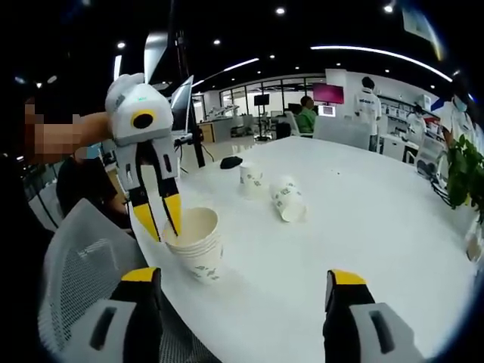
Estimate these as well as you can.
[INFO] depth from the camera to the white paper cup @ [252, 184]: 15.6 in
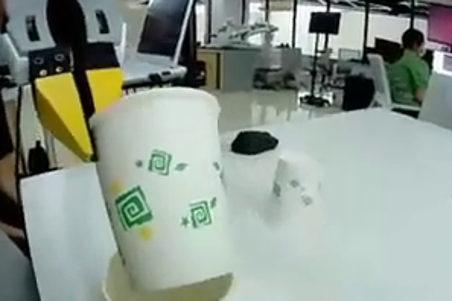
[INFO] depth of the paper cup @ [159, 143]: 5.3 in
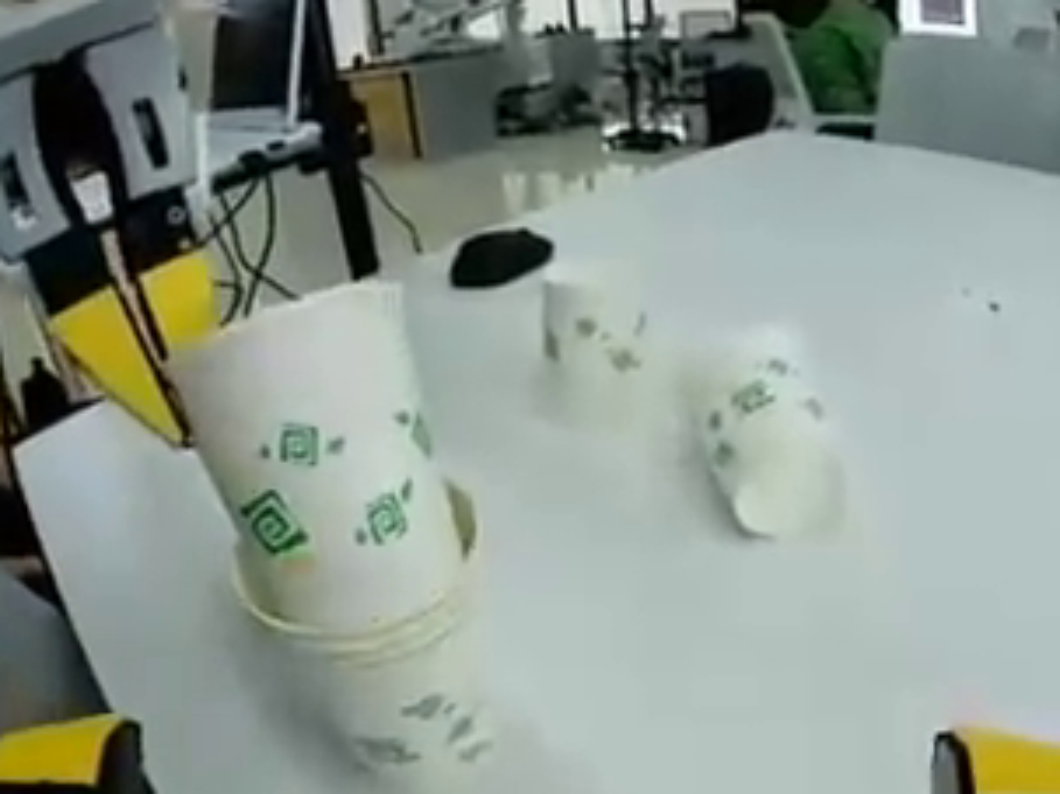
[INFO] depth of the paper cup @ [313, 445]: 6.6 in
